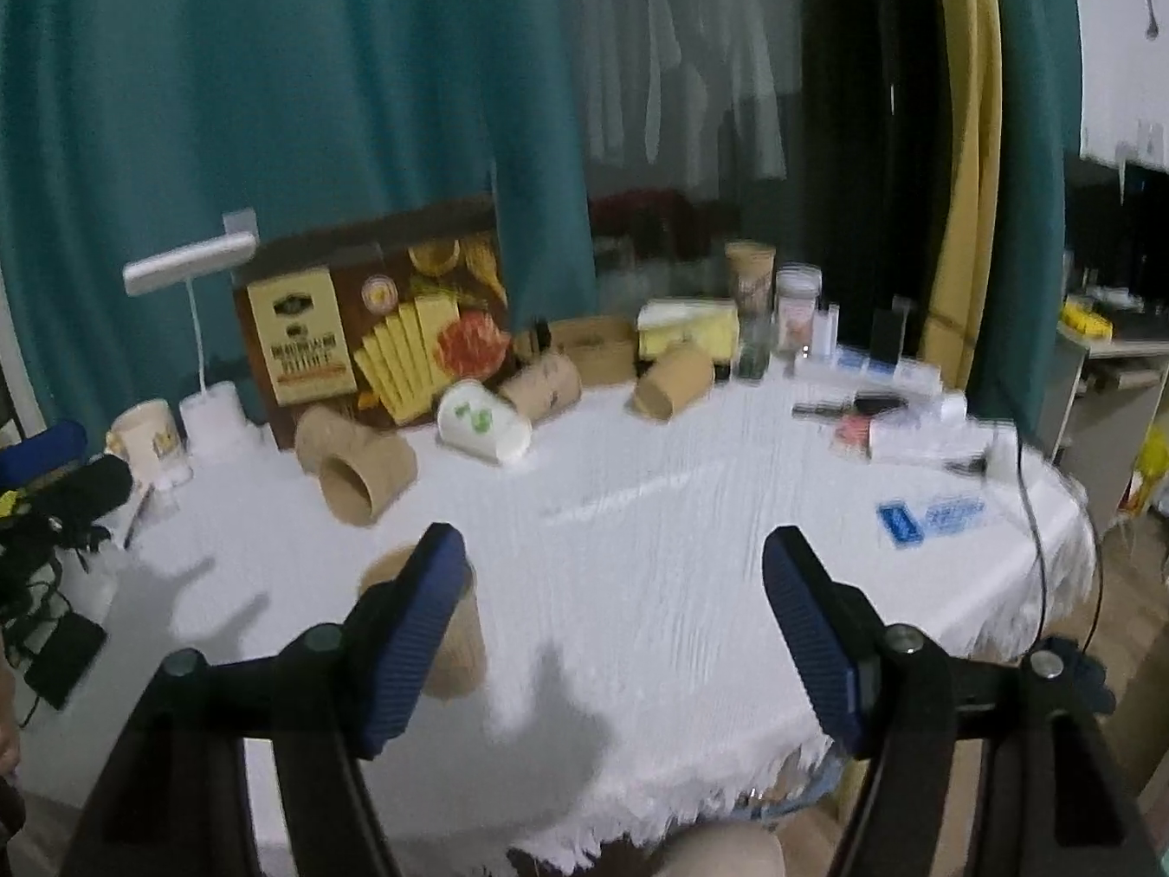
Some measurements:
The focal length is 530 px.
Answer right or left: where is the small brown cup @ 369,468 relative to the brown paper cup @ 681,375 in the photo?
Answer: left
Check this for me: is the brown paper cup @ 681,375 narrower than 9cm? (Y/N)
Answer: Y
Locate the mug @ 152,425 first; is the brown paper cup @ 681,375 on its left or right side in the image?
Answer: right
